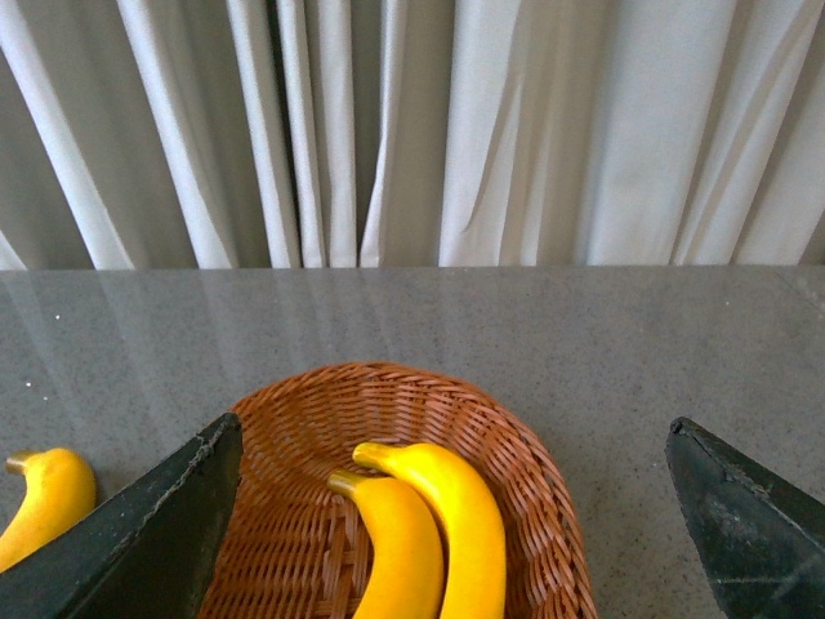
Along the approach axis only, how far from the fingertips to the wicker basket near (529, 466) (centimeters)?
Approximately 14.7 centimeters.
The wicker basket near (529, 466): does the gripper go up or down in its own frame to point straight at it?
Down.
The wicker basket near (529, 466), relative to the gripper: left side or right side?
Right.
